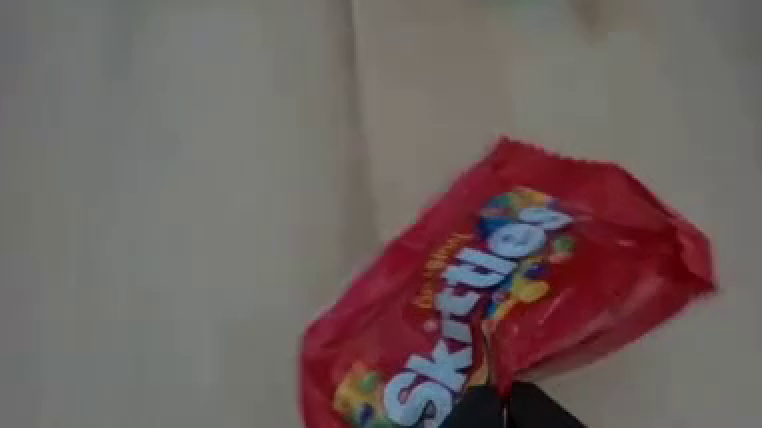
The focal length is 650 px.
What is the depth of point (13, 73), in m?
0.192
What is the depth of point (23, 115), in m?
0.187
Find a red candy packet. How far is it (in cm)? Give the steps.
Pixel: (547, 263)
Endpoints: (302, 406), (648, 190)
Span in the image = sqrt((648 - 302)^2 + (406 - 190)^2) = 408 px
Actual span: about 7.8 cm
Distance from the camera = focal length * actual span / span in the image = 650 * 7.8 / 408 = 12.4 cm
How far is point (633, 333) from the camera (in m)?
0.114
